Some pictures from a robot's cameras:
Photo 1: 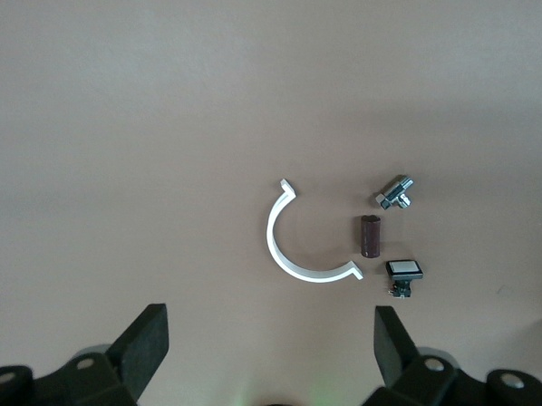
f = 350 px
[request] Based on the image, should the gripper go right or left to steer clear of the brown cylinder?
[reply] left
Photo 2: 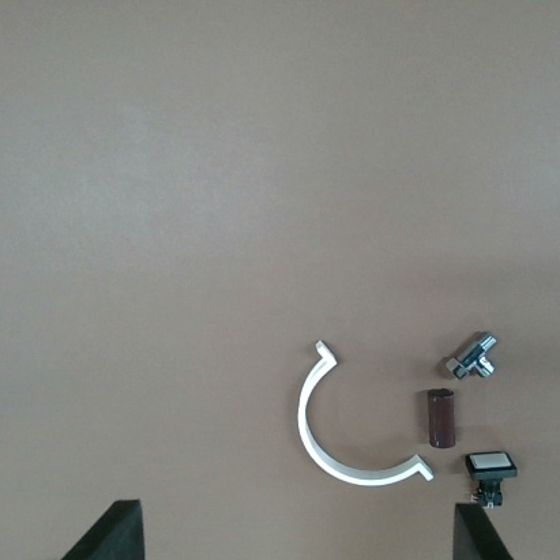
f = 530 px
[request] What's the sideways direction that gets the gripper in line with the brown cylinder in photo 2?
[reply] right
